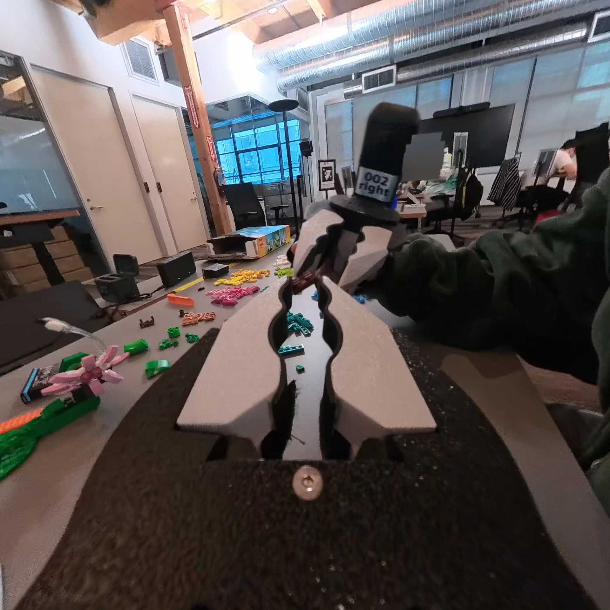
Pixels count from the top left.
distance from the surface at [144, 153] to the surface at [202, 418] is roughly 523.4 cm
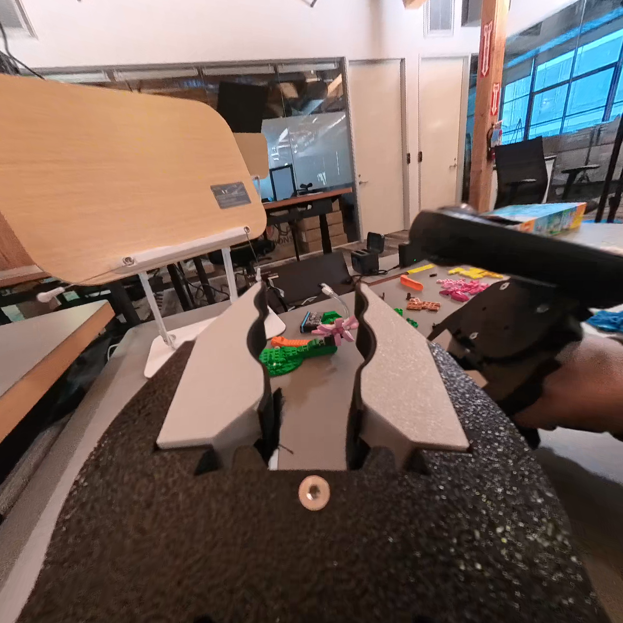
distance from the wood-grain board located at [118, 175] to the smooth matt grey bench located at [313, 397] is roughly 38.1 cm
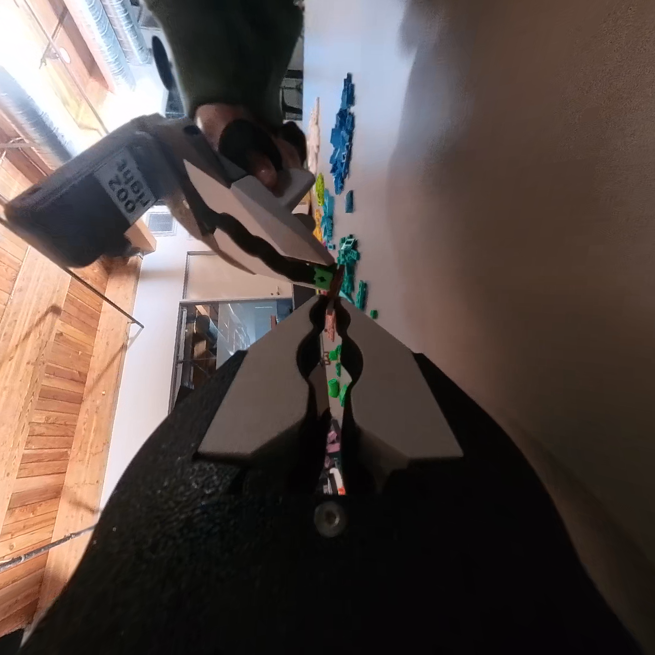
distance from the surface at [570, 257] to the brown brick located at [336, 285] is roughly 9.8 cm
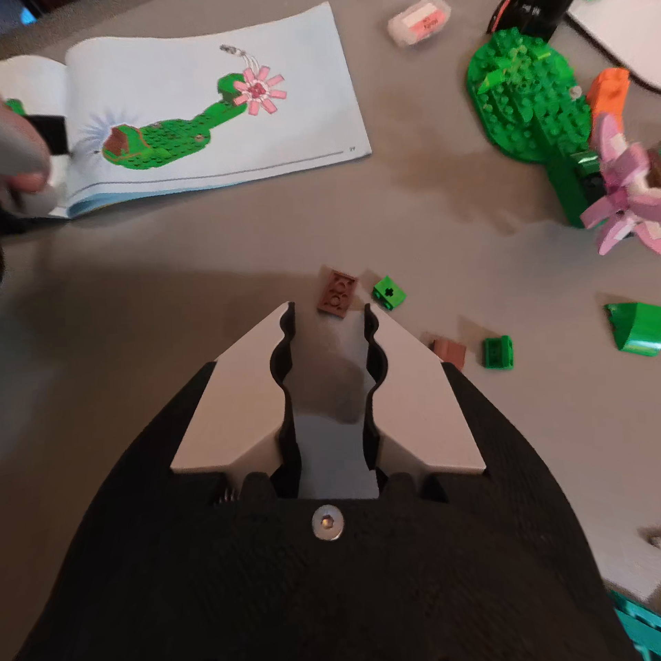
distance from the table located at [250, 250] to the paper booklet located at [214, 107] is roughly 10.7 cm
